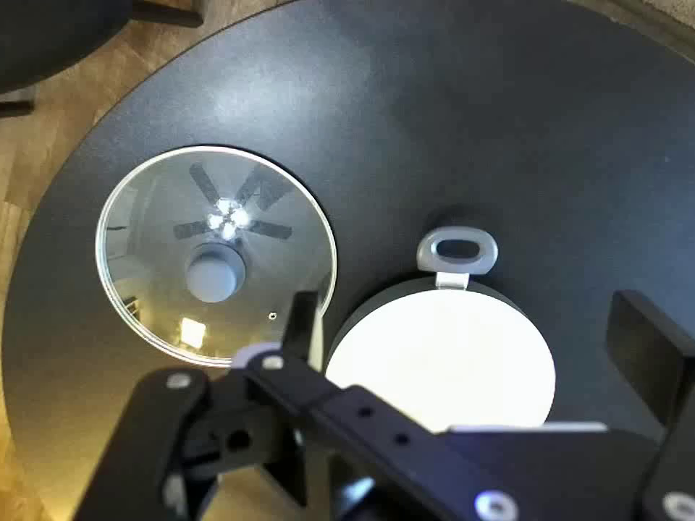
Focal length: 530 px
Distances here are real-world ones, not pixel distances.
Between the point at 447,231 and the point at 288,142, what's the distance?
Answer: 19.1 centimetres.
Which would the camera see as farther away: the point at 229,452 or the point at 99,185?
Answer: The point at 99,185.
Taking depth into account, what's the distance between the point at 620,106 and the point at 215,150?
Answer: 42.3 centimetres.
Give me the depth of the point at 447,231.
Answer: 54.0 centimetres.
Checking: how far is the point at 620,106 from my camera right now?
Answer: 53.8 centimetres.
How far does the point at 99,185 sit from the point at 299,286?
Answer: 24.0 centimetres.
